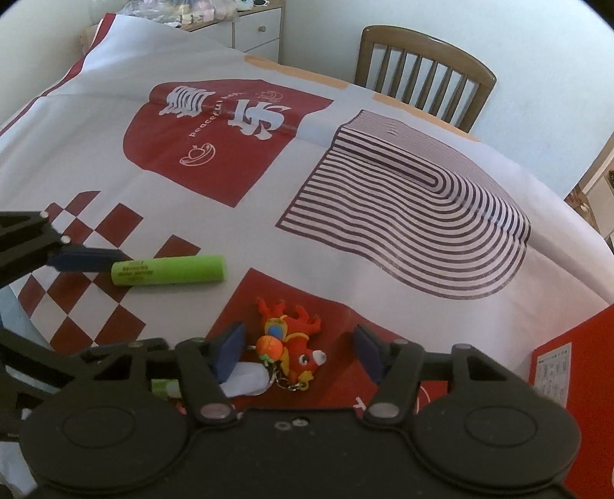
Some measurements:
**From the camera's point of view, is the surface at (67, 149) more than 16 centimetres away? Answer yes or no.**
Yes.

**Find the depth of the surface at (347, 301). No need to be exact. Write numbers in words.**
Eighteen centimetres.

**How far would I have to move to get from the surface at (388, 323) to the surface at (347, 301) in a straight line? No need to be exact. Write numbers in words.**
Three centimetres.

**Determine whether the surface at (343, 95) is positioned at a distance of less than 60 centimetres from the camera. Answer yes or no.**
Yes.

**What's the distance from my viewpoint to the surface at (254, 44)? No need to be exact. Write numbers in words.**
Seventy-two centimetres.

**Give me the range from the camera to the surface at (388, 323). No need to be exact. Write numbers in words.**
Seventeen centimetres.

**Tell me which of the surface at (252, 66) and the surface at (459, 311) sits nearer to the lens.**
The surface at (459, 311).

